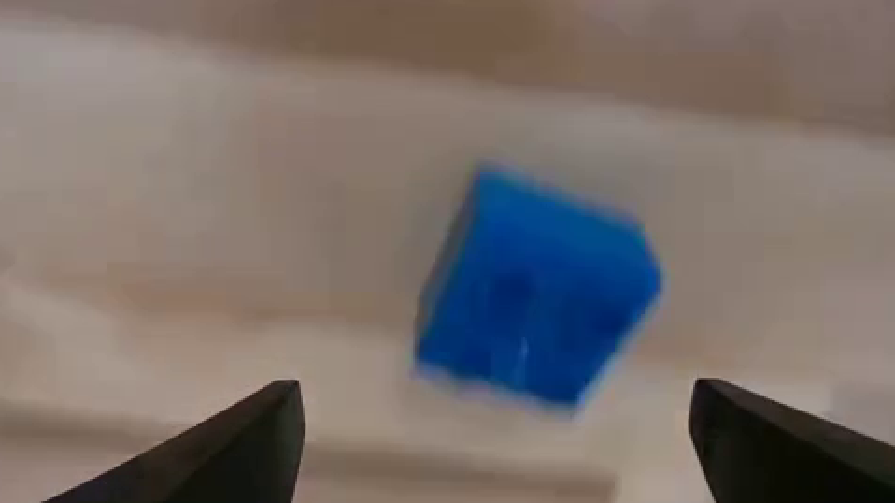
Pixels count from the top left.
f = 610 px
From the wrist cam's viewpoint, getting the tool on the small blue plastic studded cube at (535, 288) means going up.
